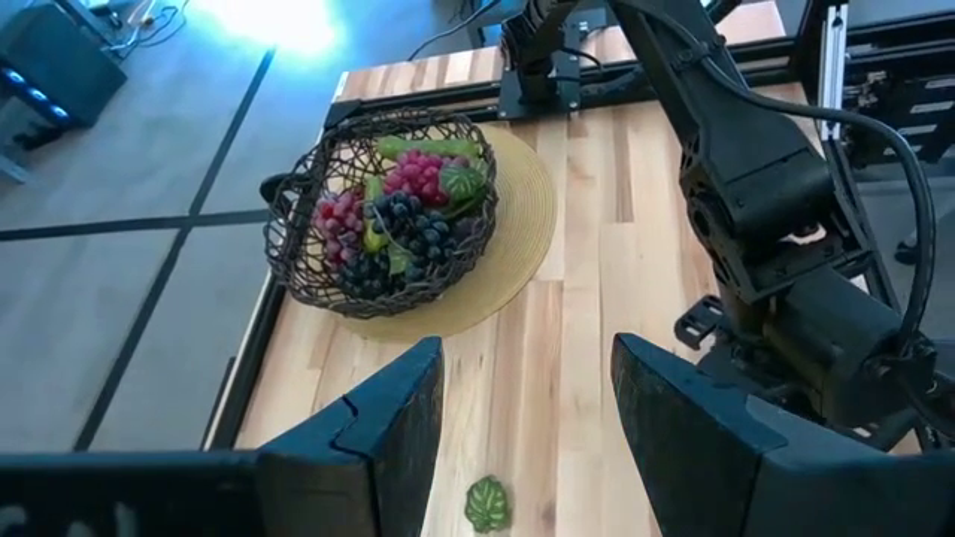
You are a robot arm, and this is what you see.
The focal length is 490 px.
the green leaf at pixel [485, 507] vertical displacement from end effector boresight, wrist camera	33 cm down
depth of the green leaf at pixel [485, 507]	48 cm
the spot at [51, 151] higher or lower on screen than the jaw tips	higher
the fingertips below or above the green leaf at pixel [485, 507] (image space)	above
